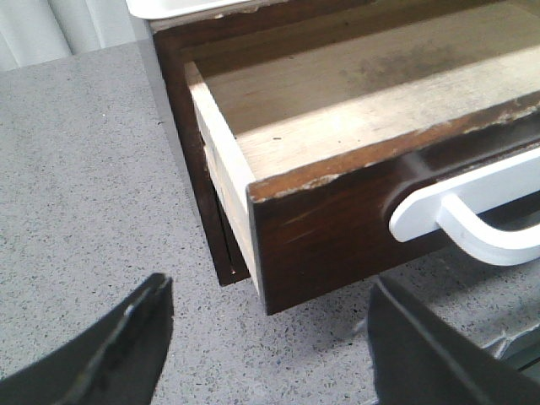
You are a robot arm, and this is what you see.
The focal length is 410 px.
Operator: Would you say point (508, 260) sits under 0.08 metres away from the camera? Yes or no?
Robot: No
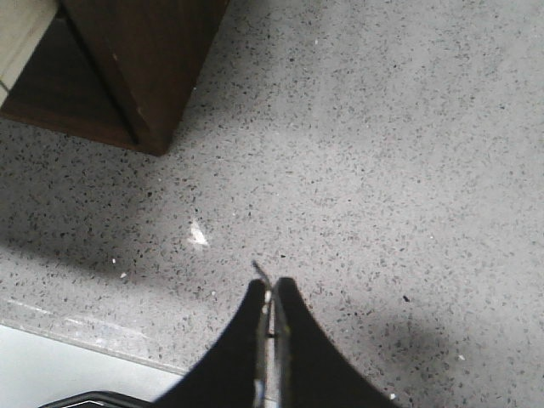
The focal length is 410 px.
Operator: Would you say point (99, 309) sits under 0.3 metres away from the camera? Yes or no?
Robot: Yes
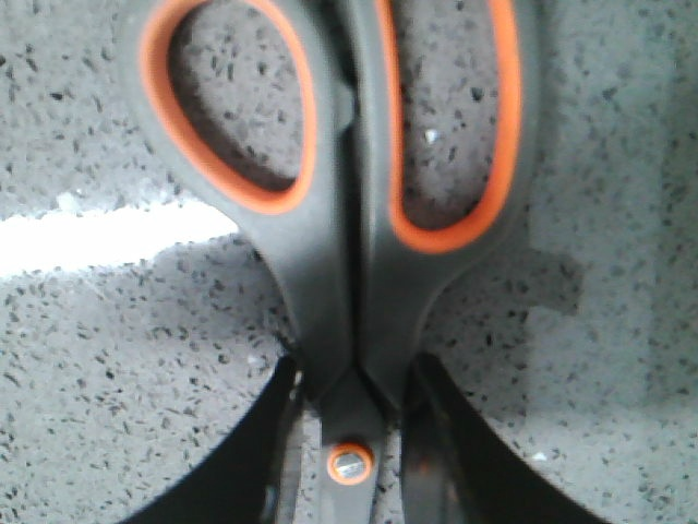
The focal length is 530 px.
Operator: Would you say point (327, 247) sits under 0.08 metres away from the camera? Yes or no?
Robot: No
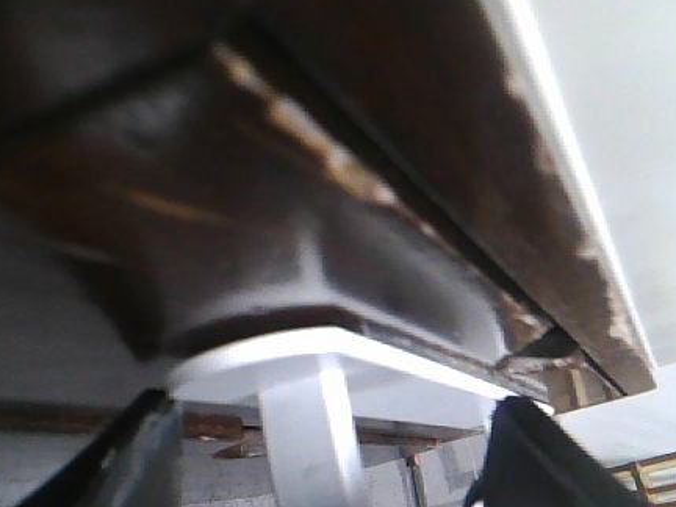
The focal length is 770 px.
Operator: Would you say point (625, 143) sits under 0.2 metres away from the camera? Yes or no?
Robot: Yes
